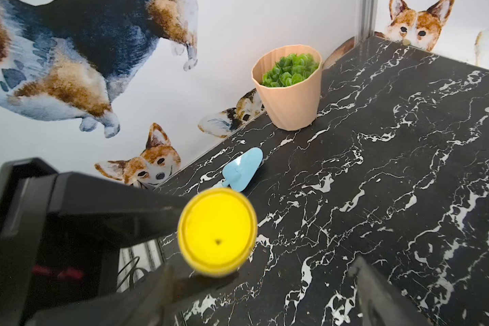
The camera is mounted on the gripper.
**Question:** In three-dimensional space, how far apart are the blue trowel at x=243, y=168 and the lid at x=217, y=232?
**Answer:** About 0.355 meters

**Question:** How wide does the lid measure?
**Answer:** About 0.031 meters

